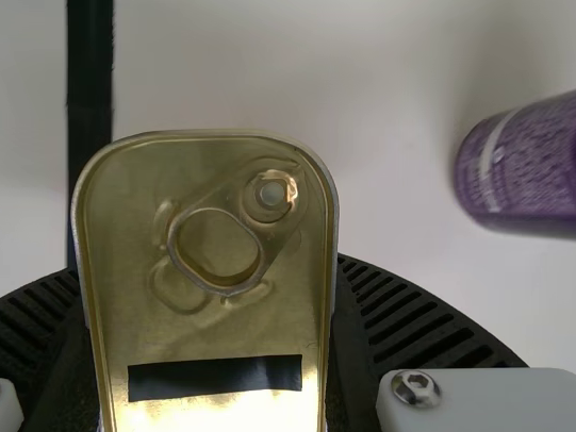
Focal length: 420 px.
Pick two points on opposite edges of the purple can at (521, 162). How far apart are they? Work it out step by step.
Actual span ≈ 5.0 cm
Edge pixels: (521, 108), (521, 232)
Apparent span = 232 - 108 = 124 px
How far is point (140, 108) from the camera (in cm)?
17.6
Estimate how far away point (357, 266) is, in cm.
10.7
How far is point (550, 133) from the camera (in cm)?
14.0
